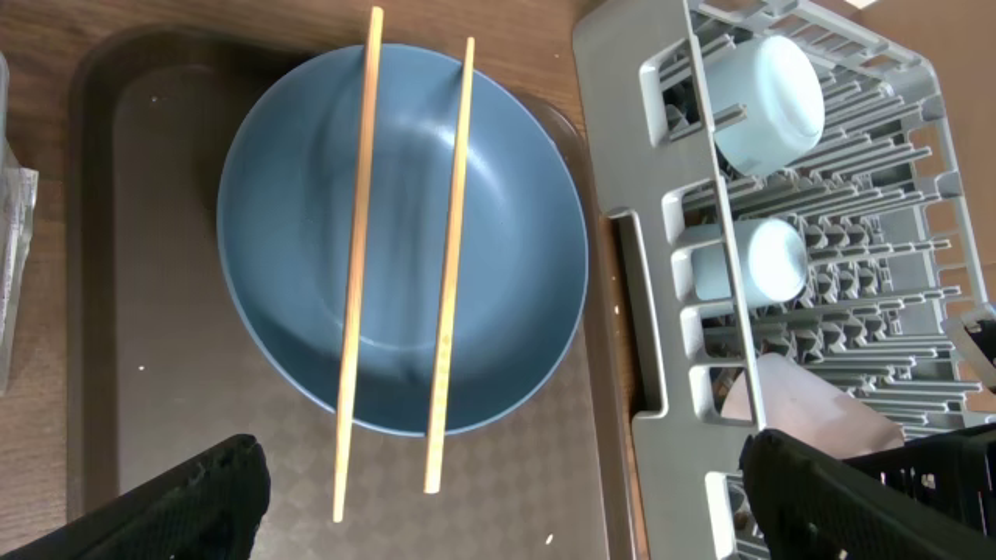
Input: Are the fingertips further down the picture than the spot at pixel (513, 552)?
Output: no
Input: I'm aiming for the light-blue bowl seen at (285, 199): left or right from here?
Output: left
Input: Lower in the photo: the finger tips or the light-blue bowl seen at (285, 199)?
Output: the finger tips
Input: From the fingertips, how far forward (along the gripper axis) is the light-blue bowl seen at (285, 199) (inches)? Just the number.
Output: 7.0
